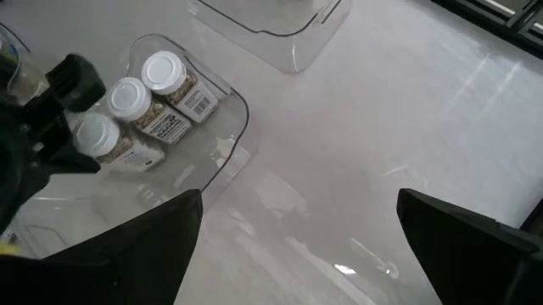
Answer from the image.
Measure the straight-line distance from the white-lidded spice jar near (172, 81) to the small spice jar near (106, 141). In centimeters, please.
The distance is about 9.2 centimeters.
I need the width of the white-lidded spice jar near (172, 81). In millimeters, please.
It measures about 41 millimeters.
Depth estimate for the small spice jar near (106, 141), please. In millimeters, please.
It's 284 millimeters away.
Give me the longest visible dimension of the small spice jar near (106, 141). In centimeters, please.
My estimate is 10.4 centimeters.
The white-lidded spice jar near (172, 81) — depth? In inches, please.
Around 11.1 inches.
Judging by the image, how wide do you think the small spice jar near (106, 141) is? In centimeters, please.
My estimate is 4.7 centimeters.
